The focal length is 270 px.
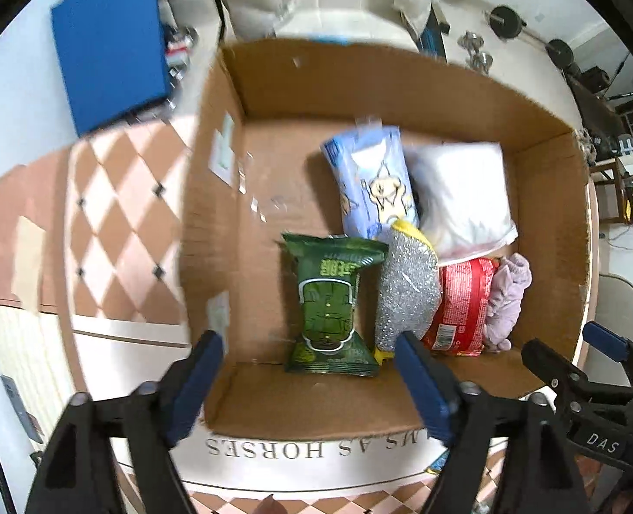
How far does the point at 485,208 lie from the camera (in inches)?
7.49

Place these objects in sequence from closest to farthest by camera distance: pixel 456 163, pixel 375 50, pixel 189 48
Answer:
pixel 375 50 → pixel 456 163 → pixel 189 48

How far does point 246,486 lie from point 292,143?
0.389m

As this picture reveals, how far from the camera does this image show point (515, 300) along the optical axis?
0.202m

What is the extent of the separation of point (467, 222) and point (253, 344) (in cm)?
21.2

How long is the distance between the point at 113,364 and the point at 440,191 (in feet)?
1.209

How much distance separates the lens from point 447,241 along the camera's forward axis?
8.09 inches

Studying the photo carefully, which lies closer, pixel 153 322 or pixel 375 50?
pixel 375 50

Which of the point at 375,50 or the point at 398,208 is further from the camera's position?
the point at 398,208

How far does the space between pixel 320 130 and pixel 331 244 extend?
11.3 cm

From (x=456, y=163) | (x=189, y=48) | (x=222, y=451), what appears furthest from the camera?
(x=189, y=48)

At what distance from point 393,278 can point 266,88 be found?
0.185 metres

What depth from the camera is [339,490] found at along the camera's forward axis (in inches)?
9.50

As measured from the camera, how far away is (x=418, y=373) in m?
0.087

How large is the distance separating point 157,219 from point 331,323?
0.184 meters

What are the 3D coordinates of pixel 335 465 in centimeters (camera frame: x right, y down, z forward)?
(2.5, 24.1, 24.2)

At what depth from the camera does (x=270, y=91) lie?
0.192 metres

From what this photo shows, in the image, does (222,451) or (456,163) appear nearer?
(456,163)

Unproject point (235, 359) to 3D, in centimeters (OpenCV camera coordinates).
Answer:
(-7.0, 9.0, 21.5)

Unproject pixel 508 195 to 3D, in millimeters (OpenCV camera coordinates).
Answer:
(222, -71, 246)

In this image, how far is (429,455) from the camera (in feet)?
0.827

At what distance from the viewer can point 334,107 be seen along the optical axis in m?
0.217

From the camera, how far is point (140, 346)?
8.71 inches
